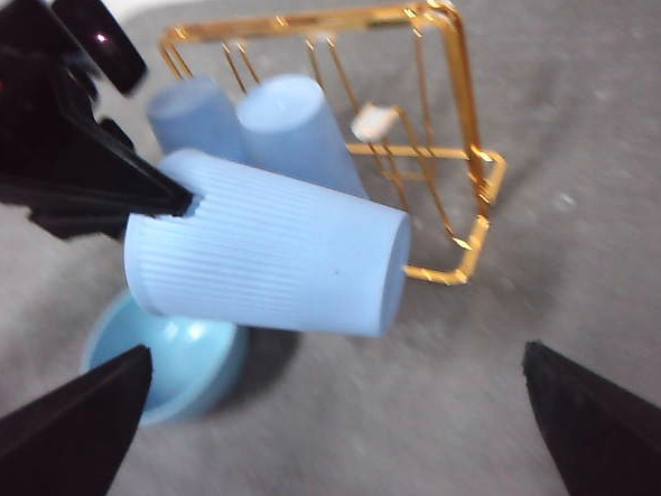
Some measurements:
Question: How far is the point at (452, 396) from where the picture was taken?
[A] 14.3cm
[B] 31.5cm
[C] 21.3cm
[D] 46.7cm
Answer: B

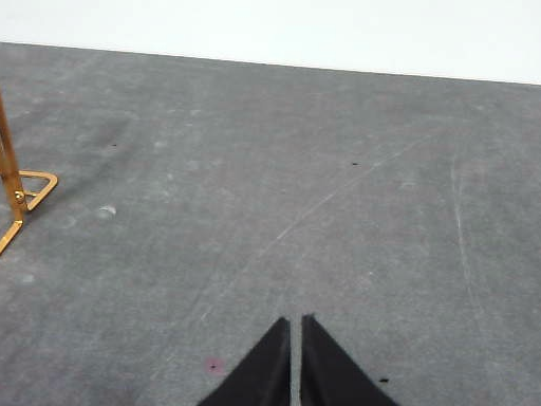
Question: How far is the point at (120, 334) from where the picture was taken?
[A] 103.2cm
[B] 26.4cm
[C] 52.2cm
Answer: B

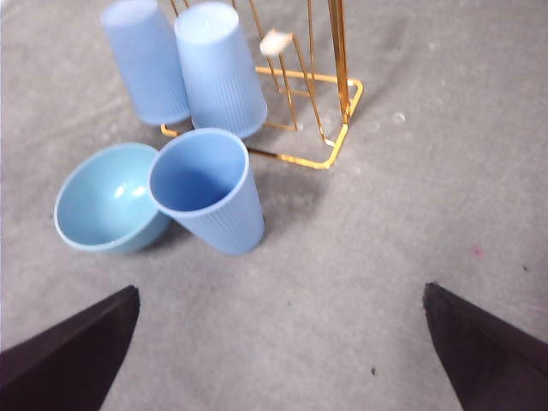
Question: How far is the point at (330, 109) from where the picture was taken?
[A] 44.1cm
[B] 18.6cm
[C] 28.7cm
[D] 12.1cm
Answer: A

